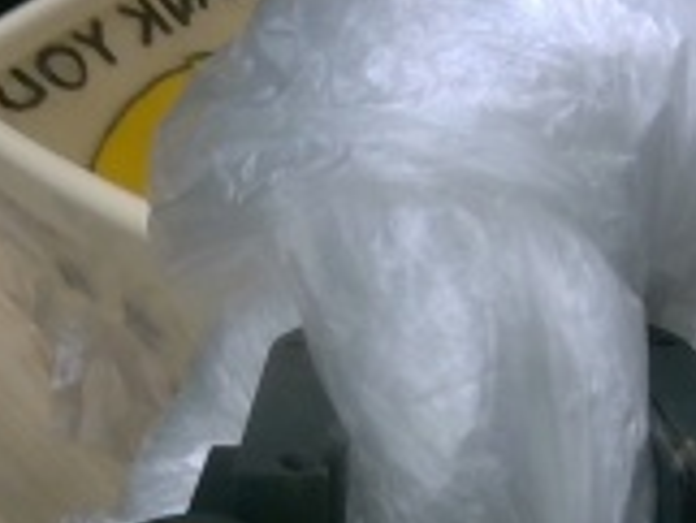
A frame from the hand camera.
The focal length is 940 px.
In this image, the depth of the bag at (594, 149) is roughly 0.087 meters.
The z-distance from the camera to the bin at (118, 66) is 0.303 meters.
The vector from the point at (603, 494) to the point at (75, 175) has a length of 0.161 meters.
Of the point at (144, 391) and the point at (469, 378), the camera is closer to the point at (469, 378).
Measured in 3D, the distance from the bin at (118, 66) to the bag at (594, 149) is 0.241 meters.
